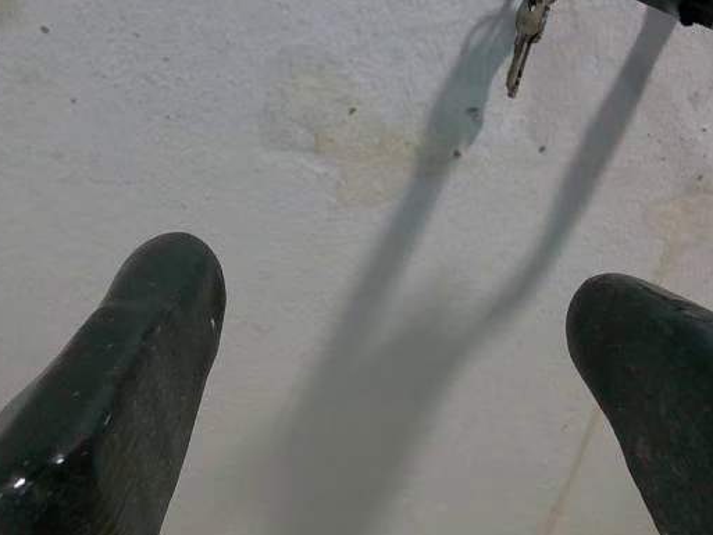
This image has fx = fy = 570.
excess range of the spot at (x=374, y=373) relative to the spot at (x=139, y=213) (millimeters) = 89
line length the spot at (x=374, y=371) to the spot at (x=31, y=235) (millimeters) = 225
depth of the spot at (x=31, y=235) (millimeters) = 301
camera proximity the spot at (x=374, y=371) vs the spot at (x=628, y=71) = spot at (x=628, y=71)
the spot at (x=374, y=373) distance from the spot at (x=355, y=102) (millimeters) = 188
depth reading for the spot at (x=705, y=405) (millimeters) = 68
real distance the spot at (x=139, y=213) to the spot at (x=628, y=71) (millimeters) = 281
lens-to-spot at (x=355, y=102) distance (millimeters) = 295
